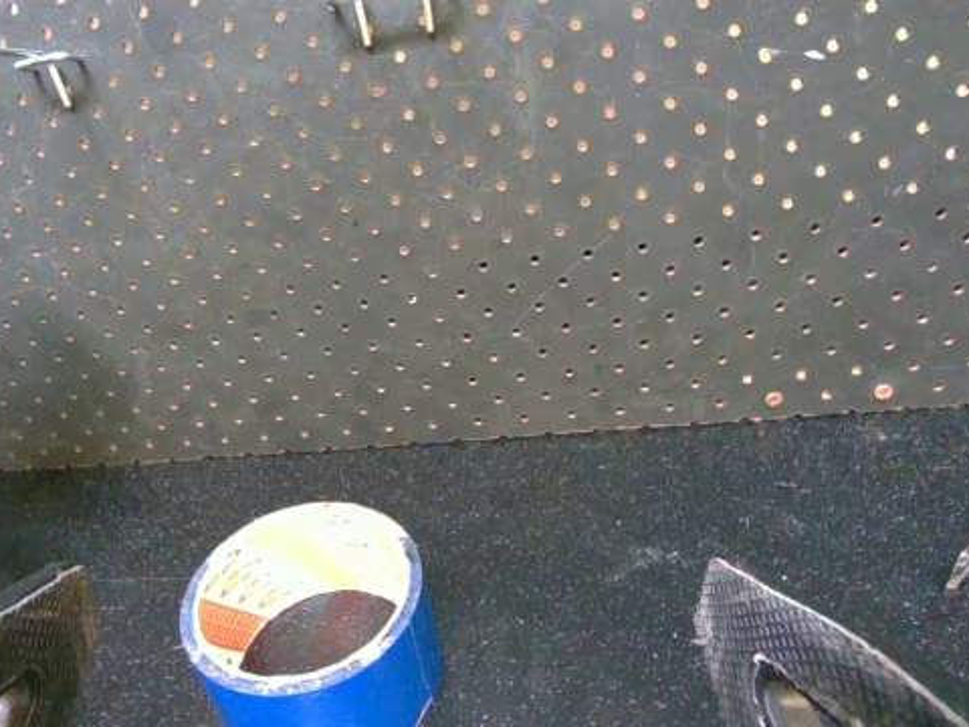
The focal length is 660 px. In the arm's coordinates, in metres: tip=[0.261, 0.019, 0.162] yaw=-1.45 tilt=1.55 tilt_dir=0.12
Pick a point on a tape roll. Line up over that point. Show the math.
Tape roll: pixel (309, 618)
Where the gripper would land: below the picture
Offset right in the picture ≈ -0.067 m
Offset up in the picture ≈ 0.125 m
Picture right, in the arm's axes = (cos(yaw), sin(yaw)) = (cos(-1.45), sin(-1.45)) = (0.121, -0.993)
Picture up, in the arm's axes = (-sin(yaw), cos(yaw)) = (0.993, 0.121)
Move = offset right × picture right + offset up × picture up = -0.067 × (0.121, -0.993) + 0.125 × (0.993, 0.121) = (0.116, 0.082) m
Goal = tip + move = (0.261, 0.019) + (0.116, 0.082) = (0.377, 0.101) m
Distance to move = √(0.116² + 0.082²) = 0.142 m
Lined up to begin with (within 0.02 m)? 0.142 ≥ 0.02, so no
